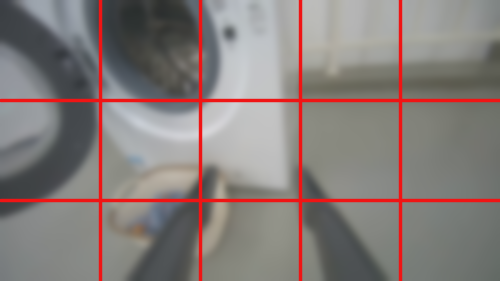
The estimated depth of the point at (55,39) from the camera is 40.7 centimetres.
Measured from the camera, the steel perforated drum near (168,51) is 71.9 centimetres away.
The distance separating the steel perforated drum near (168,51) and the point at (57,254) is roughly 75.6 centimetres.
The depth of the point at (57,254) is 55.5 centimetres.
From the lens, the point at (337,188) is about 57.5 centimetres away.
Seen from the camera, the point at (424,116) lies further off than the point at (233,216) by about 23.4 centimetres.
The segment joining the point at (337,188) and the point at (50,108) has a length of 75.4 centimetres.
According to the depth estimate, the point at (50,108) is 41.0 centimetres from the camera.
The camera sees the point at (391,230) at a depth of 44.8 centimetres.
